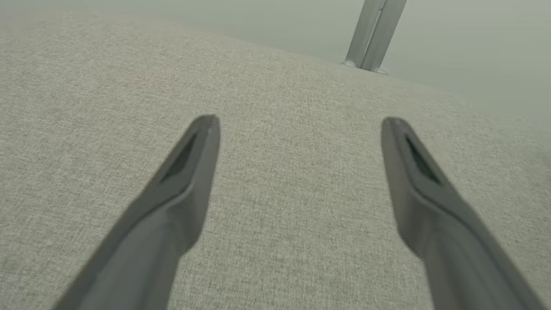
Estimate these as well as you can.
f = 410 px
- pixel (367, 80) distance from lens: 43.5 cm
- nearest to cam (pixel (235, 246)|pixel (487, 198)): pixel (235, 246)
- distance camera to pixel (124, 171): 25.9 cm
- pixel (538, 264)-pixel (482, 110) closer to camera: pixel (538, 264)
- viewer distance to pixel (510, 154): 36.5 cm
